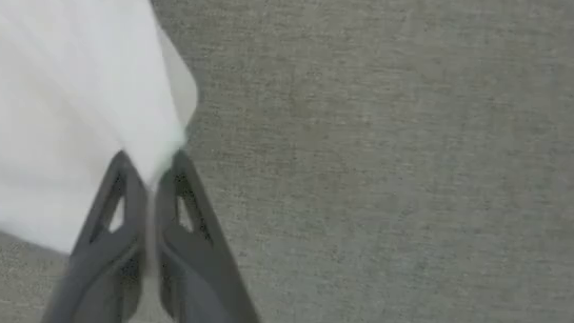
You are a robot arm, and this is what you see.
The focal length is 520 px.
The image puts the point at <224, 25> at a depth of 6.0 in.
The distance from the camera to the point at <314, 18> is 6.2 in.
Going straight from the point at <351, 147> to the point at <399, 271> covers 1.7 in.
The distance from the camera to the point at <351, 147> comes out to 6.6 in.
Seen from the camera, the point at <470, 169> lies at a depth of 6.9 in.
